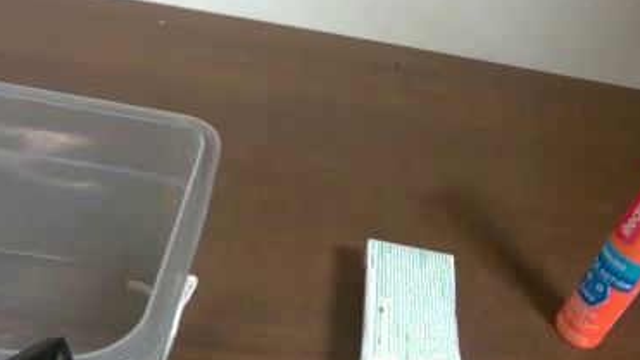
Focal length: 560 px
Q1. If you measured straight from the spot at pixel x=499, y=2 to the spot at pixel x=88, y=105 with a ruler, what would you get? I need it in millimetres.
A1. 475 millimeters

Q2. Which of these is closer to the viewer: the spot at pixel x=499, y=2 or the spot at pixel x=6, y=214?
A2. the spot at pixel x=6, y=214

Q3. What's the z-distance of the spot at pixel x=545, y=86 from the camera? I need it in millimetres.
A3. 607 millimeters

Q4. Let me know the depth of the spot at pixel x=323, y=59. I need it in millimetres.
A4. 555 millimeters

Q5. I want to know how far the spot at pixel x=88, y=105 is from the camera. I need it in millimetres.
A5. 248 millimeters

Q6. What's farther from the viewpoint: the spot at pixel x=61, y=47 or the spot at pixel x=163, y=133?
A6. the spot at pixel x=61, y=47

Q7. How much distance lies between the spot at pixel x=323, y=59 and the spot at pixel x=545, y=86, point to point? I need it in millimetres.
A7. 253 millimeters

Q8. Find the distance between the spot at pixel x=163, y=133 and the spot at pixel x=61, y=47. I need it in millimetres.
A8. 288 millimeters

